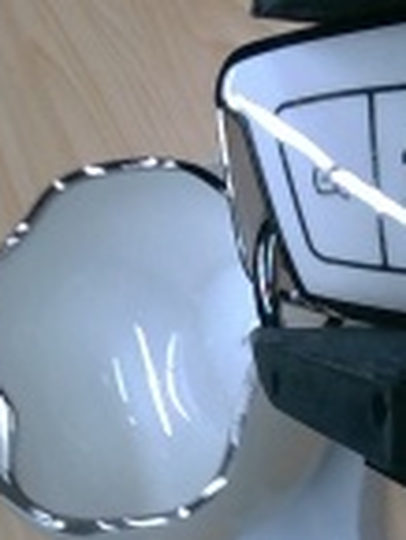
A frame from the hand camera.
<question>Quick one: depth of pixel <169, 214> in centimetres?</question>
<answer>29.9</answer>
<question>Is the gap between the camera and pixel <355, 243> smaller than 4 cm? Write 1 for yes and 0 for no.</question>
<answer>0</answer>
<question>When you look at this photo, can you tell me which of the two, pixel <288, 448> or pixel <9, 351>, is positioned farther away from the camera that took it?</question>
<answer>pixel <9, 351></answer>
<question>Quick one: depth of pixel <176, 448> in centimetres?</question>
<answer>31.9</answer>
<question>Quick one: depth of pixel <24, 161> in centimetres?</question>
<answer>47.0</answer>
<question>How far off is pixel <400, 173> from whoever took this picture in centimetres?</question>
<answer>8.9</answer>
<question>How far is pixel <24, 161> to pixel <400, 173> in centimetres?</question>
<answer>40.4</answer>
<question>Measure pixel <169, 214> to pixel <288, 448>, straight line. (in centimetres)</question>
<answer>10.2</answer>
